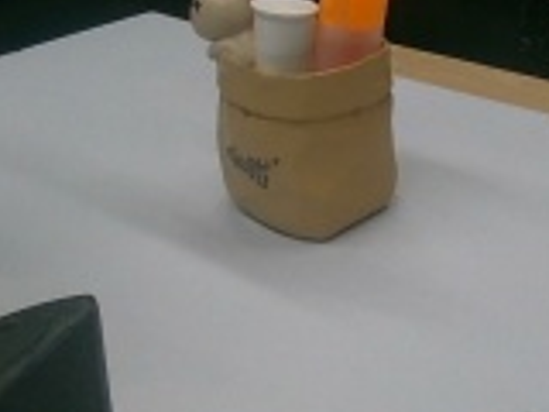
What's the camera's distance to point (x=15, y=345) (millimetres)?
It's roughly 79 mm from the lens.
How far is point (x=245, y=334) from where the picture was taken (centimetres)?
It's 28.3 cm away.
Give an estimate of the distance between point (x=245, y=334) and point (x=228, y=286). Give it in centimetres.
My estimate is 3.3 cm.
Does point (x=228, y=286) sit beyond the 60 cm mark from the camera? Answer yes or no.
No.
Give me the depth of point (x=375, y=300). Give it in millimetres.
293 mm.
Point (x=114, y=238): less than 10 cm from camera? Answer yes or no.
No.
